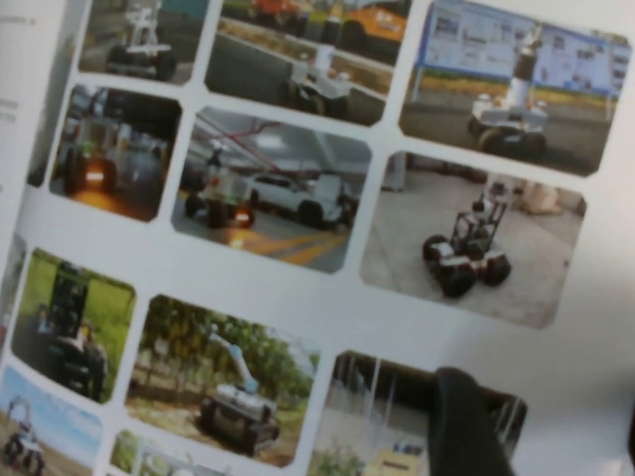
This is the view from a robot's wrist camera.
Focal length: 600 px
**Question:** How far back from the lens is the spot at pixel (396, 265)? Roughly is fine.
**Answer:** approx. 12 cm

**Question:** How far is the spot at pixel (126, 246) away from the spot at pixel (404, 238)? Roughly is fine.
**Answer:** approx. 6 cm

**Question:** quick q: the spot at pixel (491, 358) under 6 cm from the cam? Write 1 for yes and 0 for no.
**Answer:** 0

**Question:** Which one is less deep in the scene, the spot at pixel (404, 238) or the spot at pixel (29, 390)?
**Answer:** the spot at pixel (404, 238)

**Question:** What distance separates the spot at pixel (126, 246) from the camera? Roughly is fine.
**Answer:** approx. 14 cm

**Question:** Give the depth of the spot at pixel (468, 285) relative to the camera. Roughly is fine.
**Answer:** approx. 12 cm

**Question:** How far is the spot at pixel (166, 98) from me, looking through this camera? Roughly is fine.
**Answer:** approx. 14 cm

